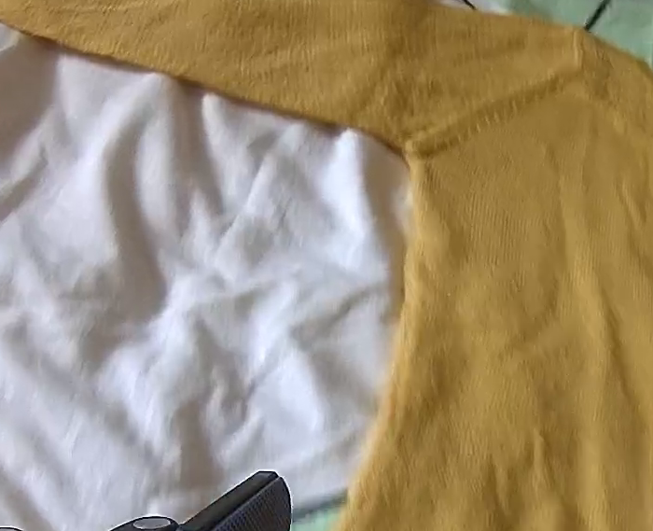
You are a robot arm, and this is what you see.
The camera is separated from the point at (x=565, y=373) by 22.6 cm.
Of the point at (x=521, y=327) and the point at (x=560, y=152), the lower depth value goes to the point at (x=521, y=327).
The depth of the point at (x=102, y=125) is 25.1 cm.
